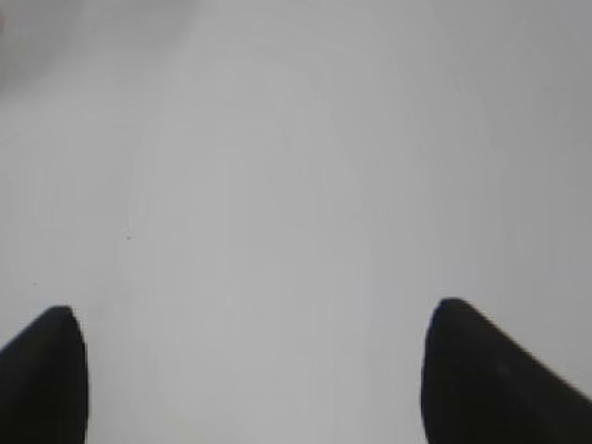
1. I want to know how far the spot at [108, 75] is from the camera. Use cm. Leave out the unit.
44.8
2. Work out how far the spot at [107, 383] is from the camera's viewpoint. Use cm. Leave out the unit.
33.9
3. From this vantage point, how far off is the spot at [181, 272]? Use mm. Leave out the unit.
372
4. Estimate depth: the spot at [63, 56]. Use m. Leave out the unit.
0.456
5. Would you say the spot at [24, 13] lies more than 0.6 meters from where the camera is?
No.
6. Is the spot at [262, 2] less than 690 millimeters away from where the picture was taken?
Yes.
